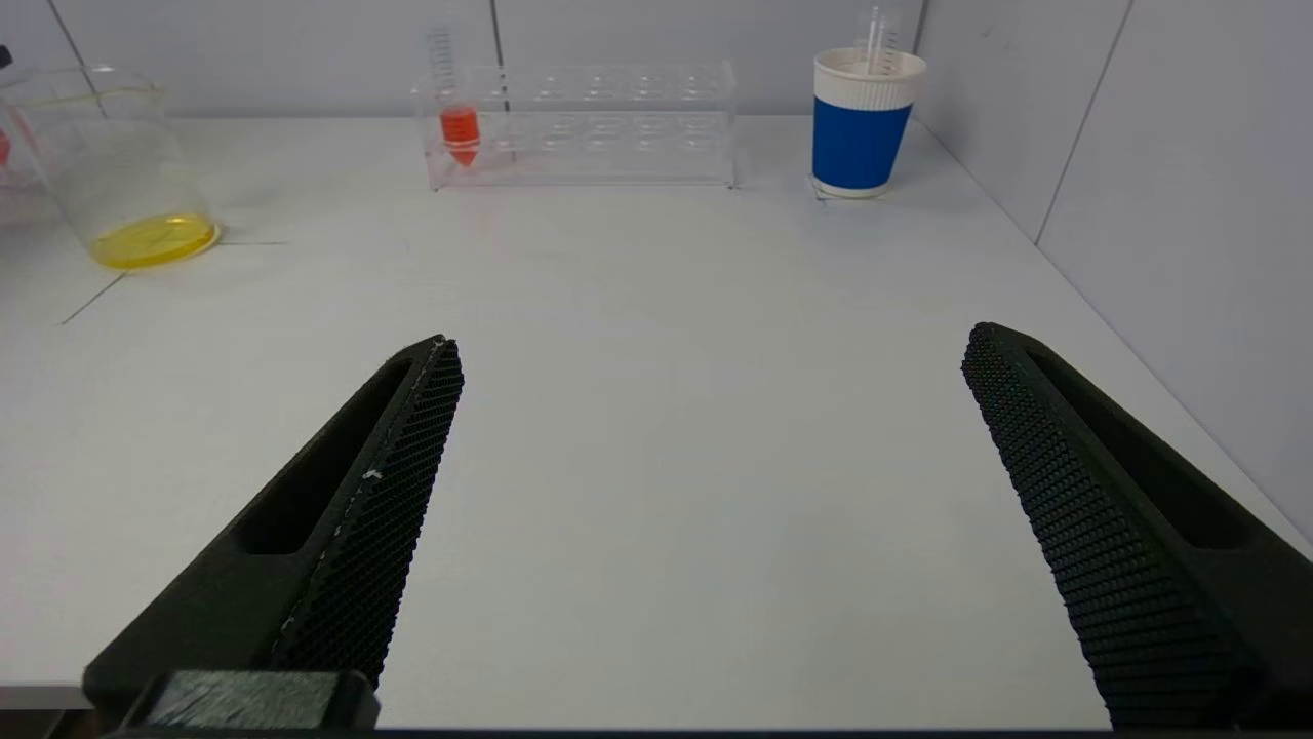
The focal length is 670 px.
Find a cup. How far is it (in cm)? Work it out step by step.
Location: (864, 101)
Edges: (866, 198), (870, 73)
Size in pixels = √((870 − 866)² + (198 − 73)²) = 125 px
True size ≈ 8.9 cm
Distance from the camera = focal length × true size / size in pixels = 670 × 8.9 / 125 = 47.7 cm
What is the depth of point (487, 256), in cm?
43.7
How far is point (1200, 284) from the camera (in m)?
0.311
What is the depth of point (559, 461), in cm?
29.5
